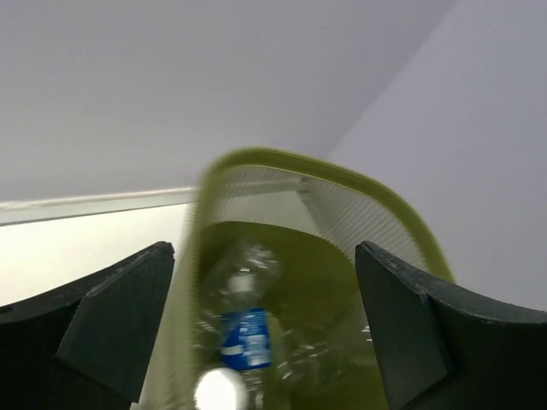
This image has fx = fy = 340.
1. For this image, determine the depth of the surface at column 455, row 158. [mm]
497 millimeters
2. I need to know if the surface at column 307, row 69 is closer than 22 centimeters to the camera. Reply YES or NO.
NO
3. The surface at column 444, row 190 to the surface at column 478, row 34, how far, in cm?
21.9 centimeters
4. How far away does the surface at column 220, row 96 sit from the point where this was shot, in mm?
474 millimeters
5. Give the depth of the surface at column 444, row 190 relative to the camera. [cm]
51.5 centimeters
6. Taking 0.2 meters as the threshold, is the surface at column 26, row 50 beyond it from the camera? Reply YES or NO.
YES
